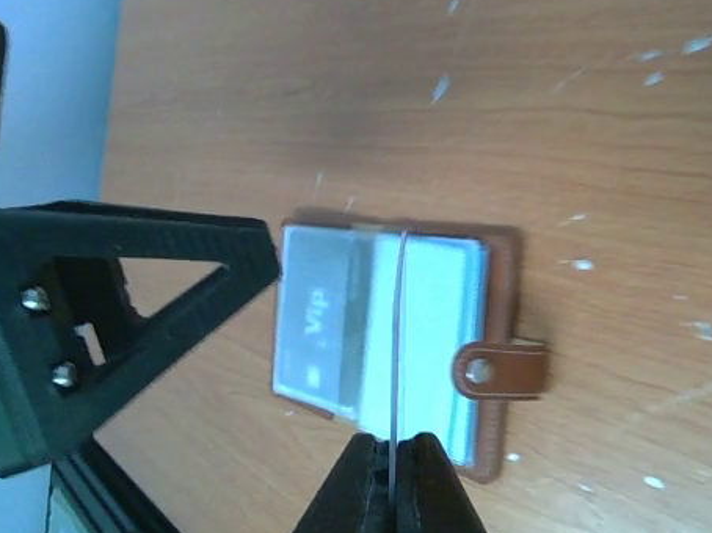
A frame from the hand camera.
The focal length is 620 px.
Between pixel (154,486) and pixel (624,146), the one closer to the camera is pixel (624,146).
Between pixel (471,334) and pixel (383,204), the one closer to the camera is pixel (471,334).
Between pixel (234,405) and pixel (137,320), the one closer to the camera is pixel (137,320).
